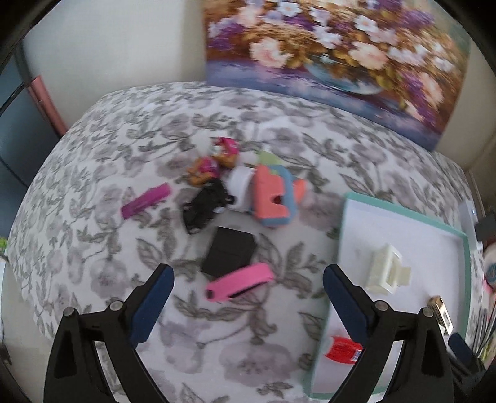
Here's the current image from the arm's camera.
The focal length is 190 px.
> Suppose the black car gets packed so it sits right over the flower painting. In the photo, does the black car move right or left?
Right.
> If this image loads line by line from the top down, which of the black car or the flower painting appears on screen first?
The flower painting.
> If the black car were pushed straight away from the flower painting, which way would it move from the camera's view, left or right?
Left.
